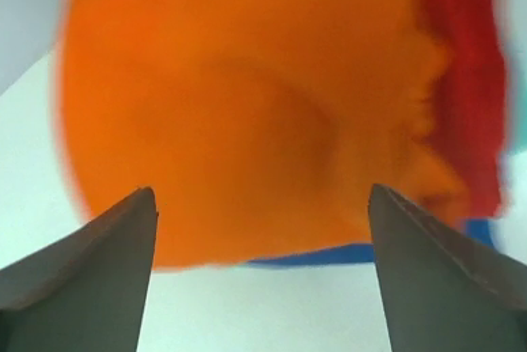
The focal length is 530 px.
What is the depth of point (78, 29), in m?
0.293
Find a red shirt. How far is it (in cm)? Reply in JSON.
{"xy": [476, 75], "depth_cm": 24.8}
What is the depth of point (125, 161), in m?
0.285
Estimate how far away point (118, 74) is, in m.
0.283
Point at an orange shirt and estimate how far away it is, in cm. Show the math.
Location: (238, 75)
Endpoints: (60, 102), (444, 69)
Apparent size = √((444 - 60)² + (102 - 69)²) = 385 px
True size ≈ 20.2 cm
Depth = focal length × true size / apparent size = 530 × 20.2 / 385 = 27.8 cm
